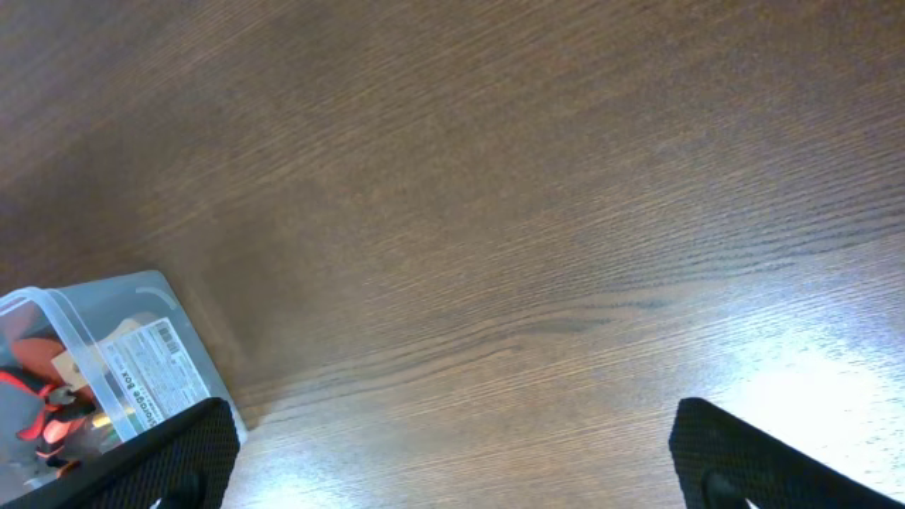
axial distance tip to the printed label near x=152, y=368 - 184 mm
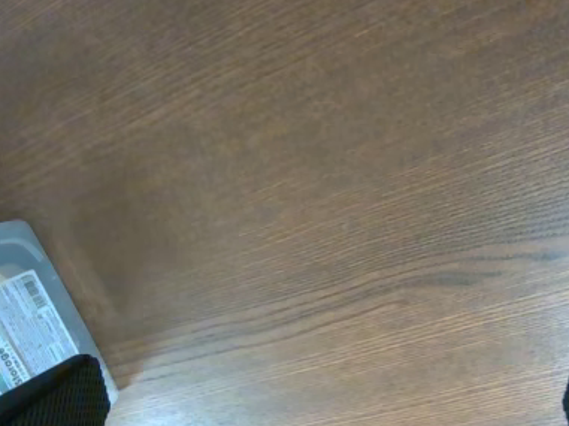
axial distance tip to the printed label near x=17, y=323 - 184 mm
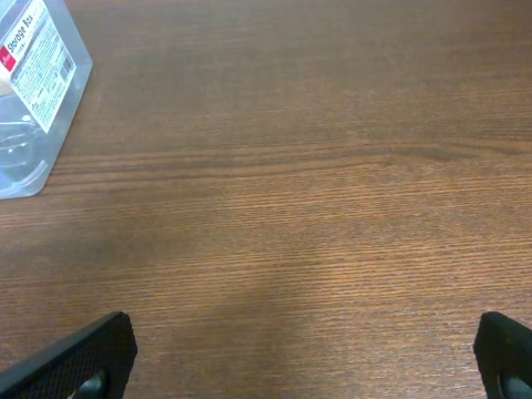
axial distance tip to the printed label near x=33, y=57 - 184 mm
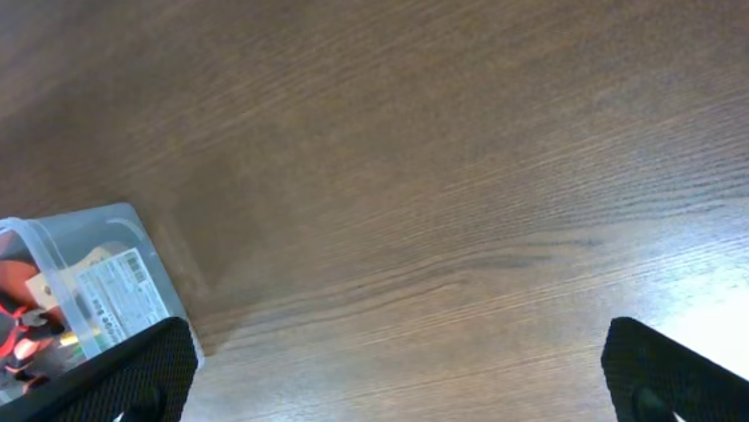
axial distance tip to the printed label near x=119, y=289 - 187 mm
